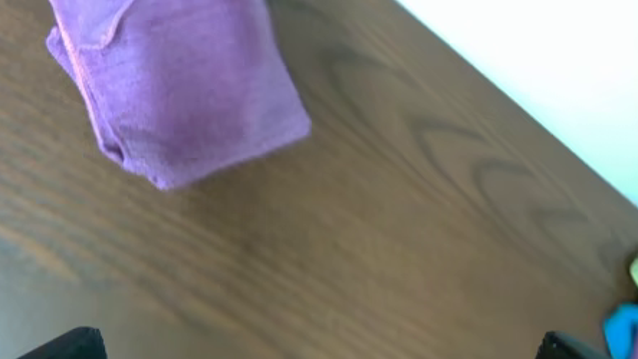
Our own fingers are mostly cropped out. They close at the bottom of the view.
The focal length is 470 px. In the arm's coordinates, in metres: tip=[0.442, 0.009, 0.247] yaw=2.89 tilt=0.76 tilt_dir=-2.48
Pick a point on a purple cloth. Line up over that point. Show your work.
Purple cloth: at (163, 45)
Going straight down, the gripper lands at: (121, 276)
Offset right in the picture ≈ 0.012 m
Offset up in the picture ≈ 0.152 m
Picture right, in the arm's axes = (cos(yaw), sin(yaw)) = (cos(2.89), sin(2.89)) = (-0.969, 0.249)
Picture up, in the arm's axes = (-sin(yaw), cos(yaw)) = (-0.249, -0.969)
Move = offset right × picture right + offset up × picture up = 0.012 × (-0.969, 0.249) + 0.152 × (-0.249, -0.969) = (-0.049, -0.144) m
New position = tip + move = (0.442, 0.009) + (-0.049, -0.144) = (0.393, -0.135) m
Distance to move = √((-0.049)² + (-0.144)²) = 0.152 m
Lined up to begin with (within 0.02 m)? 0.152 ≥ 0.02, so no
